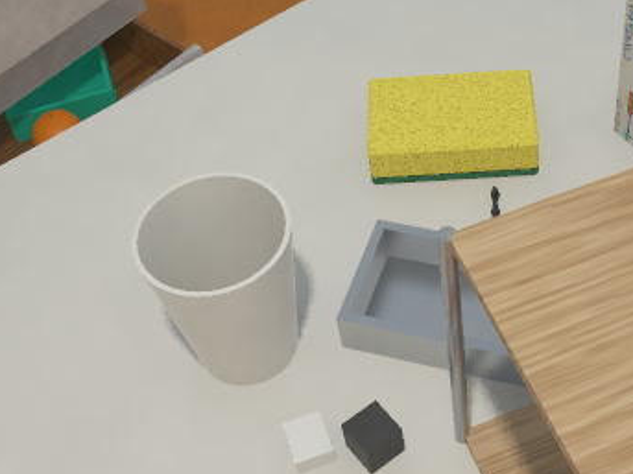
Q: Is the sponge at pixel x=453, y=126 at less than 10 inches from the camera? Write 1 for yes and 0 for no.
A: 0
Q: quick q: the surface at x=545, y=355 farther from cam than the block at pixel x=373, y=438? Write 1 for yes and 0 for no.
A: 0
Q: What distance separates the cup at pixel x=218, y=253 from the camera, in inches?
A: 26.5 inches
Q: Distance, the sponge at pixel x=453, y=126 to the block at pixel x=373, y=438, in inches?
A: 9.3 inches
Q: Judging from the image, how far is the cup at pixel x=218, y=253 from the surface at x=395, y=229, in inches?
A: 4.4 inches
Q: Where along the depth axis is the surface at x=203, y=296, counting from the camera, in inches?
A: 22.9 inches
